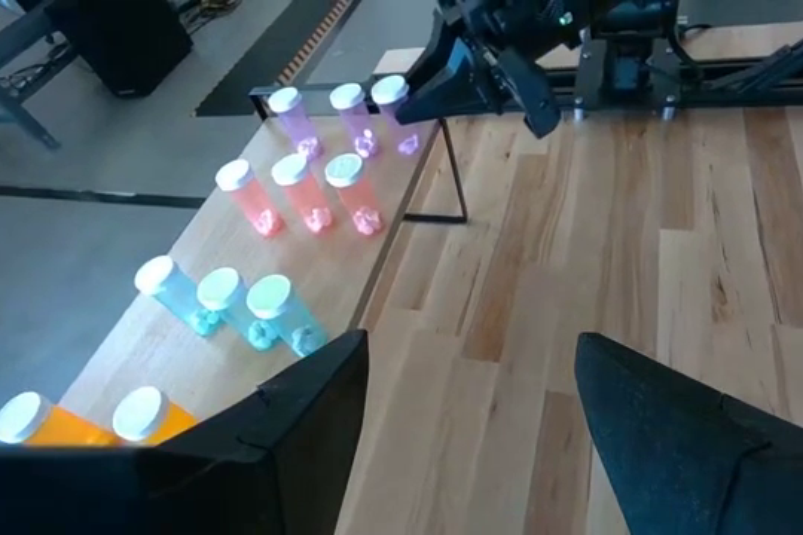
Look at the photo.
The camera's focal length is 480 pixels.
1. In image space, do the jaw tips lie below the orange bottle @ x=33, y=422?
No.
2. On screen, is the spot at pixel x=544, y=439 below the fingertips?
Yes.
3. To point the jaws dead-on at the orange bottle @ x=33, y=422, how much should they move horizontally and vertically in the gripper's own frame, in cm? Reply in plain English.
The gripper should go 23 centimeters left and 11 centimeters down.
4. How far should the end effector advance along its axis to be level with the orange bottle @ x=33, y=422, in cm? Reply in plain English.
That'd be 11 centimeters.
